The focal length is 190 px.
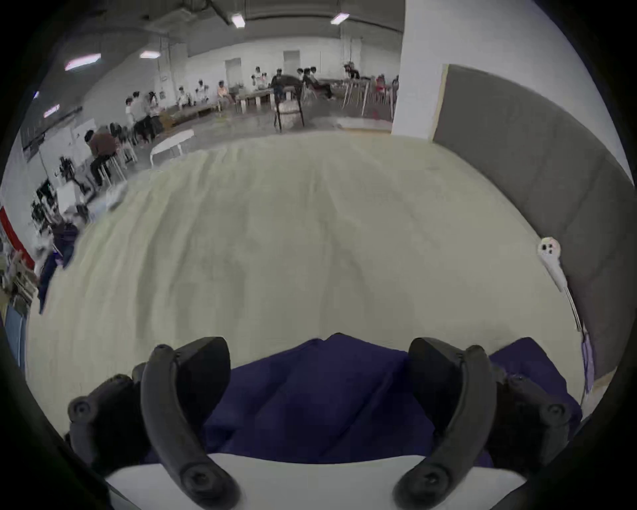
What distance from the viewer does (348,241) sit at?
237mm

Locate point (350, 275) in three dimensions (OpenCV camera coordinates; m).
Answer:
(0.035, 0.022, 0.206)

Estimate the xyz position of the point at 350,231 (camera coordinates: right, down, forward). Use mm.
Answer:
(41, -32, 248)

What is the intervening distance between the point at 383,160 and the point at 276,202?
292mm

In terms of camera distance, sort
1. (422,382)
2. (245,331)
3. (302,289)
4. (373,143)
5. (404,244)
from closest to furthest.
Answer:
(422,382), (245,331), (302,289), (404,244), (373,143)

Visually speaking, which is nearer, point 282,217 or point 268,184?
point 282,217

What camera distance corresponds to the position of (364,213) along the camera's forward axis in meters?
0.27

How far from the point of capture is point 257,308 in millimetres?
180

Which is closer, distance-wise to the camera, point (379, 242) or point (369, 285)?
point (369, 285)

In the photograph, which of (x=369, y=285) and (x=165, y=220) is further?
(x=165, y=220)

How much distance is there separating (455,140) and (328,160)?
0.56 m

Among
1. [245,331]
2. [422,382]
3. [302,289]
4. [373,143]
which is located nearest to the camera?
[422,382]

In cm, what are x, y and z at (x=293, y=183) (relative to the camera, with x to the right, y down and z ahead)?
(-4.6, -13.1, 32.6)

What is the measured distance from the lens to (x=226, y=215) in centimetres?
27.3

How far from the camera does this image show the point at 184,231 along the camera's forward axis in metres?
0.25

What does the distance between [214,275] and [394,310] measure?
20.7 centimetres

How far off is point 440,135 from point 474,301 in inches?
29.25

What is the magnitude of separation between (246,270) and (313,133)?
539 mm

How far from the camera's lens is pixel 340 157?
40.6 centimetres

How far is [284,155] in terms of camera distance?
1.366 feet

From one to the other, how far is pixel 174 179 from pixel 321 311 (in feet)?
1.70

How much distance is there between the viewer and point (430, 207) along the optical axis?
0.29 m

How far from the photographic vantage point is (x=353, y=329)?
0.17 metres
